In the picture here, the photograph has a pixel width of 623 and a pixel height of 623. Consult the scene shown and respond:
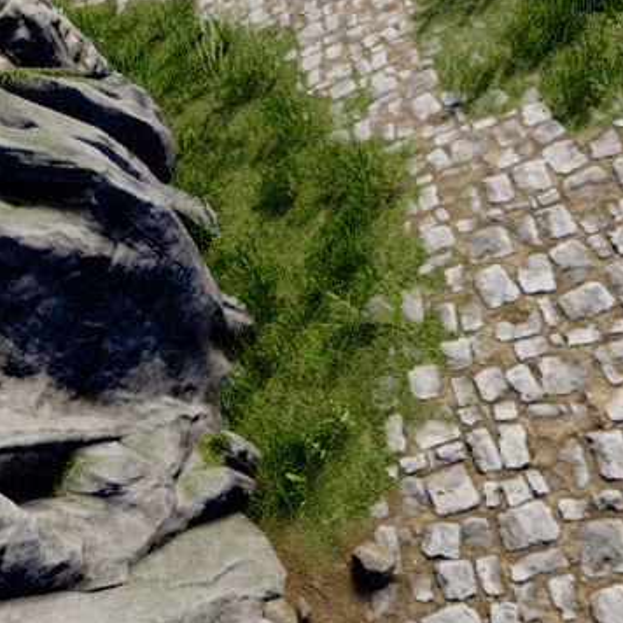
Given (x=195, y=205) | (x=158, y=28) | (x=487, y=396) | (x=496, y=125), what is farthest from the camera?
(x=158, y=28)

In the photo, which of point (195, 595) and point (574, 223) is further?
point (574, 223)

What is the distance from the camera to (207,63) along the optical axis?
8803 millimetres

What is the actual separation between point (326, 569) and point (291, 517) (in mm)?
495

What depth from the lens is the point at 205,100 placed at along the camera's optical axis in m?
8.91

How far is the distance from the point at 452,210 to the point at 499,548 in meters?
3.25

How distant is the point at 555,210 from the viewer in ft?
17.5

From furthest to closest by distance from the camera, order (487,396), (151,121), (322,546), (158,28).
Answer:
(158,28) > (151,121) > (487,396) > (322,546)

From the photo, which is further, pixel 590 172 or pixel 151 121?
pixel 151 121

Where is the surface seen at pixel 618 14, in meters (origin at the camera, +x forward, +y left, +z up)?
(6.50, -3.19, 3.00)

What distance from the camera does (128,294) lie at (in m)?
4.16

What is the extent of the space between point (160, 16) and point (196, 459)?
33.1 feet

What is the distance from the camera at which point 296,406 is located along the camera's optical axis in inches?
191

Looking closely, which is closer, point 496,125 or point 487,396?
point 487,396

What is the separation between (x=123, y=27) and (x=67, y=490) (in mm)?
10640

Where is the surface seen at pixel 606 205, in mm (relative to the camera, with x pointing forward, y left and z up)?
(5166, -2577, 873)

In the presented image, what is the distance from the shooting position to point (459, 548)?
394 cm

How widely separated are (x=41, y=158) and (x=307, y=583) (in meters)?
3.52

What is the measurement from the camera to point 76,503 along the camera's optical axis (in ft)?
11.4

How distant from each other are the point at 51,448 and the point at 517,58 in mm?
6232

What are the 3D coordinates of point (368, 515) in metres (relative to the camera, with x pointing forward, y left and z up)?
(4.20, -0.45, -1.61)

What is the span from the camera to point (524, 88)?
21.0ft

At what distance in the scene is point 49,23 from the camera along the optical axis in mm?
7974
